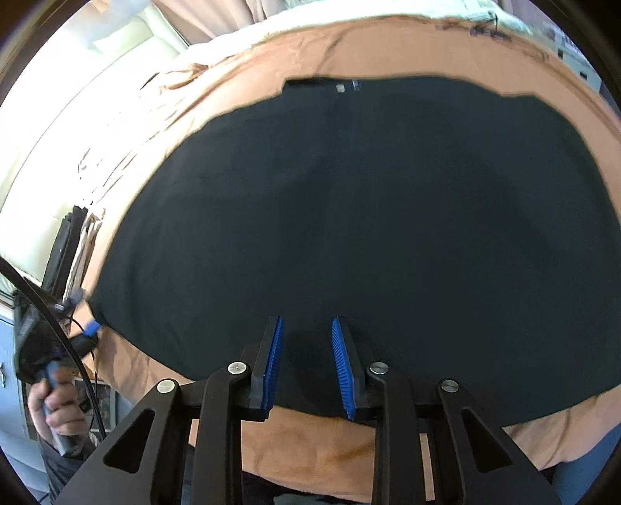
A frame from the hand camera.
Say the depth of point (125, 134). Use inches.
~21.9 inches
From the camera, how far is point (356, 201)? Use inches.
~6.0 inches
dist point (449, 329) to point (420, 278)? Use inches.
~1.3 inches
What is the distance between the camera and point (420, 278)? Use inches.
~5.0 inches
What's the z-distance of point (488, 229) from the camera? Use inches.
~4.8 inches
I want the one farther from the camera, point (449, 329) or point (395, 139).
Point (395, 139)
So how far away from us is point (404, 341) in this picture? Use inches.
~4.7 inches
